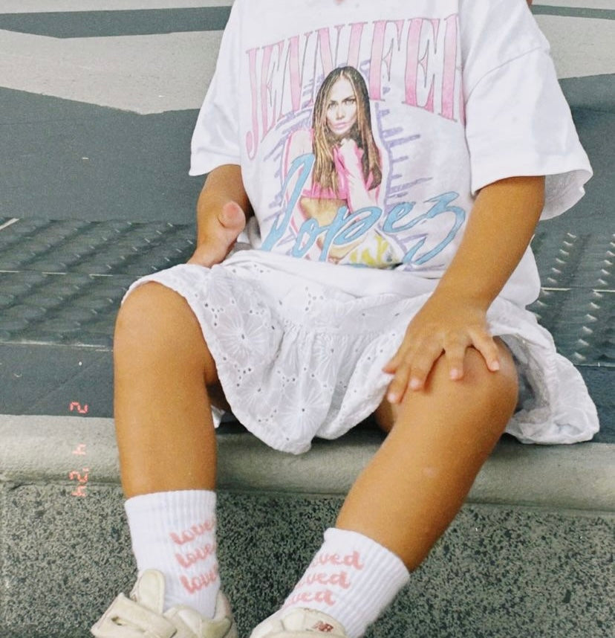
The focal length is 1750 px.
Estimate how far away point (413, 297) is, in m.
1.362
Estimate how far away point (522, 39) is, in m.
1.356
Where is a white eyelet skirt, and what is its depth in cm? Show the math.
Pixel: (344, 351)
Edges: (128, 291), (593, 403)
Apparent size = √((593 − 128)² + (403 − 291)²) = 478 px
True size ≈ 36.3 cm
Distance = focal length × true size / apparent size = 1750 × 36.3 / 478 = 132.9 cm
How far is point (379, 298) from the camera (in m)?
1.352
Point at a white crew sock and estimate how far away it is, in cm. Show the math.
Pixel: (178, 545)
Edges: (157, 493), (206, 616)
Apparent size = √((206 − 157)² + (616 − 493)²) = 132 px
True size ≈ 9.5 cm
Distance = focal length × true size / apparent size = 1750 × 9.5 / 132 = 125.9 cm
